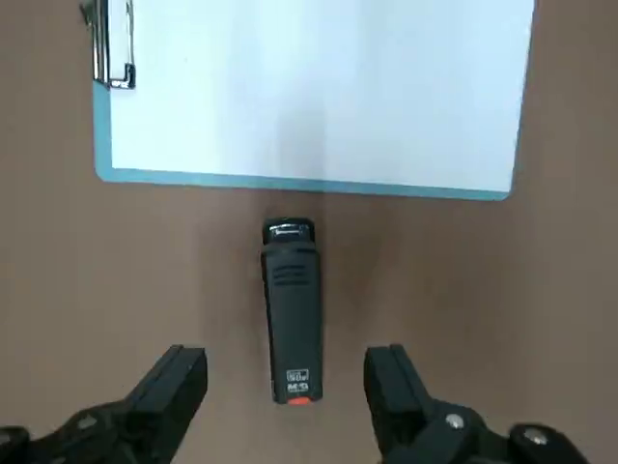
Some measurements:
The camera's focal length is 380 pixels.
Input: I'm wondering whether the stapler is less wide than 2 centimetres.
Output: No.
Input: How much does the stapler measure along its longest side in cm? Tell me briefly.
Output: It's 12.3 centimetres long.
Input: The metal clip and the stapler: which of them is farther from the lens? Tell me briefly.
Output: The metal clip lies farther out.
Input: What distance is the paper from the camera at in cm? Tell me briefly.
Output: The depth is 26.6 centimetres.
